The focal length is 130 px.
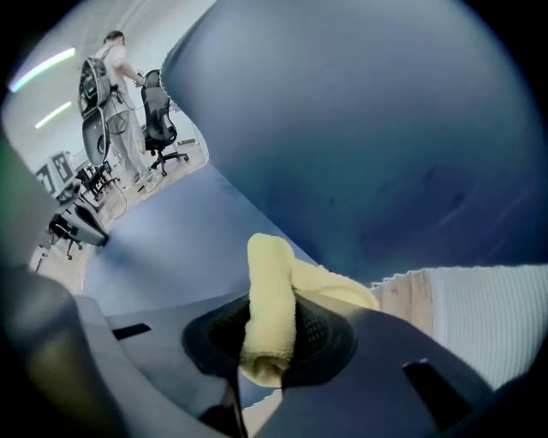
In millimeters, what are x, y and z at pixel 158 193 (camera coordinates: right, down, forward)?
(-252, -67, 225)

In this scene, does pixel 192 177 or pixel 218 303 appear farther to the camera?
pixel 192 177

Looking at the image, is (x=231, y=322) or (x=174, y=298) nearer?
(x=231, y=322)

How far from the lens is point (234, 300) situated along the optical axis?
8.0cm

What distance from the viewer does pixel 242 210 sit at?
0.17 metres

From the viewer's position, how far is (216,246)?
0.459ft

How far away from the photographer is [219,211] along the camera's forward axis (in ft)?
0.57

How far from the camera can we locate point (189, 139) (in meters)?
1.89

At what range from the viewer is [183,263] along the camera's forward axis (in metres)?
0.13

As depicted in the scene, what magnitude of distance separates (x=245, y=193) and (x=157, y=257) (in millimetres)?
148

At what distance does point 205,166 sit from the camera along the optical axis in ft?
0.87

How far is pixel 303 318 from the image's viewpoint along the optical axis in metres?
0.08

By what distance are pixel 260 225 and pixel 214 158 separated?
16.9 cm

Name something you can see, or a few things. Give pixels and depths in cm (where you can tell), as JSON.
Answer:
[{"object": "cloth", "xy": [270, 299]}, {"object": "seat", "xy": [162, 248], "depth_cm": 14.1}, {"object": "person", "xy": [116, 85]}]

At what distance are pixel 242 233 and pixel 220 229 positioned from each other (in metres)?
0.03

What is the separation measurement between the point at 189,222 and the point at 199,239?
39 millimetres

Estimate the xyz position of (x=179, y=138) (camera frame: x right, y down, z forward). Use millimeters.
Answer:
(-1837, -1677, 1909)

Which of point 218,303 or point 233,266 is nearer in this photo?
point 218,303
